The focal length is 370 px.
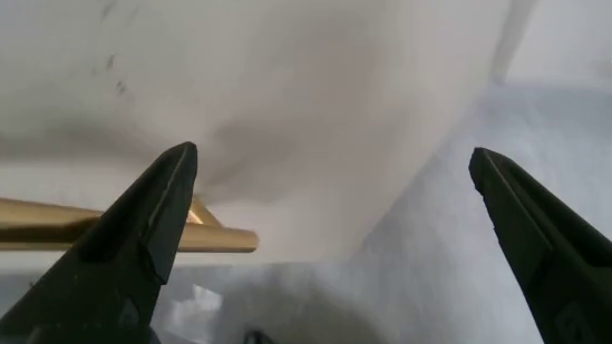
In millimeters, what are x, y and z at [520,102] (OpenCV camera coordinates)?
(408, -132, 687)

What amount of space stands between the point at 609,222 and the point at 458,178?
242 millimetres

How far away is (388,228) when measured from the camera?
0.717 m

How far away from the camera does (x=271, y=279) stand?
767 millimetres

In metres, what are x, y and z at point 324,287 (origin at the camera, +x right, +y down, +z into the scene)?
(0.037, 0.230, 0.727)

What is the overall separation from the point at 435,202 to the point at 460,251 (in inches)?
3.91

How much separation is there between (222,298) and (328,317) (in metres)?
0.237

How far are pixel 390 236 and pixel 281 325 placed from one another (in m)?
0.282

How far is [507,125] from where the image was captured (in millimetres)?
686

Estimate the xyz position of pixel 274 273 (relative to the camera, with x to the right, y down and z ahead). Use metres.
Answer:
(-0.066, 0.212, 0.769)

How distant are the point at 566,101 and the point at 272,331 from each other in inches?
28.09

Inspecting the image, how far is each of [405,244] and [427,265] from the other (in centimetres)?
5.4

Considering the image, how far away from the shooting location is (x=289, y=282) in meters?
0.753

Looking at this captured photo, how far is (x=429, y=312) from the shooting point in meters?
0.656

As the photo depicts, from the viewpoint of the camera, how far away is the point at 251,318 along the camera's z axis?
0.760 m

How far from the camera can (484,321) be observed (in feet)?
2.049

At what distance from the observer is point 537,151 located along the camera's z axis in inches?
25.93

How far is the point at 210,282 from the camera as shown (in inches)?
32.00
